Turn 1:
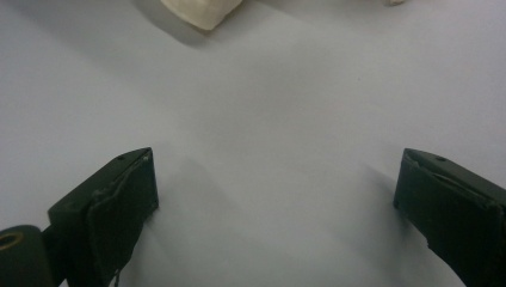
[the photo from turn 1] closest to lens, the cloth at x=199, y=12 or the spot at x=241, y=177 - the spot at x=241, y=177
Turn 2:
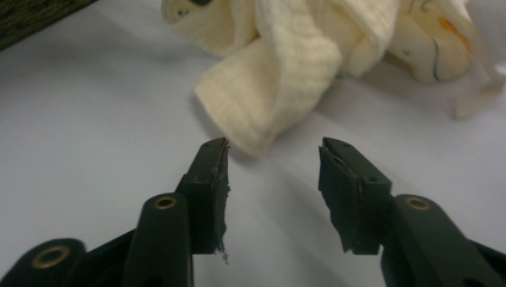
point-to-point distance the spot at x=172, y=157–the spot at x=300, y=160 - 7.1 cm
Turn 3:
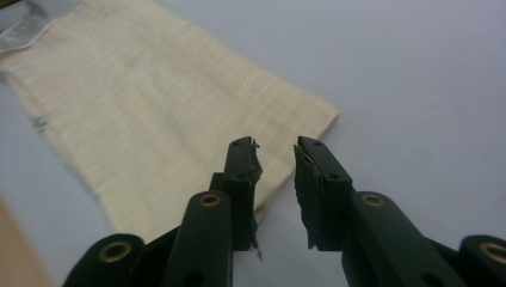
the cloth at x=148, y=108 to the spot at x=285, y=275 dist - 14.9 cm
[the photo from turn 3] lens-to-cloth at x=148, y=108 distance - 19.7 cm
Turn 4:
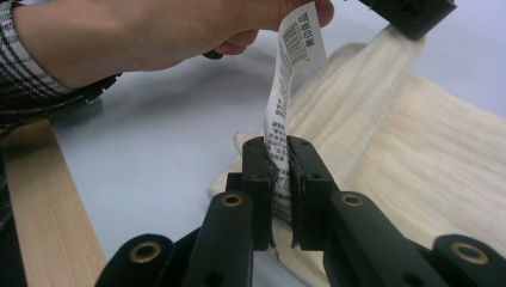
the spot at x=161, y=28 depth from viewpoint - 14.9 cm
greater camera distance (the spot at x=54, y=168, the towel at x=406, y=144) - the spot at x=54, y=168
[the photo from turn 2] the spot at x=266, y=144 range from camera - 13.1 cm
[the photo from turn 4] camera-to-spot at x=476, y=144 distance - 15.4 cm
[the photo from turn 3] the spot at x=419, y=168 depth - 15.3 cm
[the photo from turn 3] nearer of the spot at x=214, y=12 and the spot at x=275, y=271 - the spot at x=275, y=271
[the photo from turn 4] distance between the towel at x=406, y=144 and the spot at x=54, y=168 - 24.3 cm
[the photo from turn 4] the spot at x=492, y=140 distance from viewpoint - 15.4 cm
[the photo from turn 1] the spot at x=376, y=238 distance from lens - 9.2 cm
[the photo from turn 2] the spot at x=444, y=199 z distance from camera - 11.9 cm
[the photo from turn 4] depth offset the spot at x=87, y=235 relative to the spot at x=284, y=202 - 6.8 cm
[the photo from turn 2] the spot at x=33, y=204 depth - 14.2 cm
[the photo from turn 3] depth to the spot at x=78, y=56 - 24.1 cm
